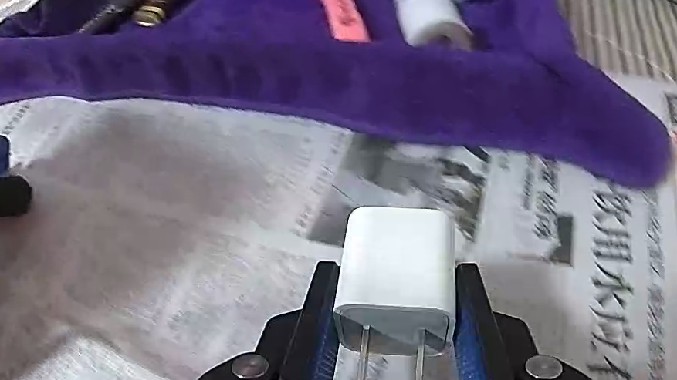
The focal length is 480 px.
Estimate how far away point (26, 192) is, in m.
0.176
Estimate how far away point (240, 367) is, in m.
0.077
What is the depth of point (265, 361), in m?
0.080
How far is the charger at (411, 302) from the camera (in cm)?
10.4
